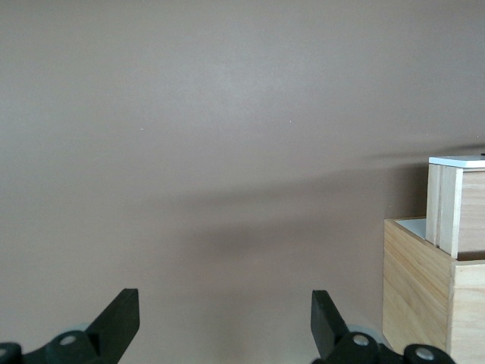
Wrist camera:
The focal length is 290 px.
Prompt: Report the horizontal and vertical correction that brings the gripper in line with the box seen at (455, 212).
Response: It needs 0.295 metres to the right and 0.005 metres up.

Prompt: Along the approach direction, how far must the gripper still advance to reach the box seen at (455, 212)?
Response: It's 0.230 metres.

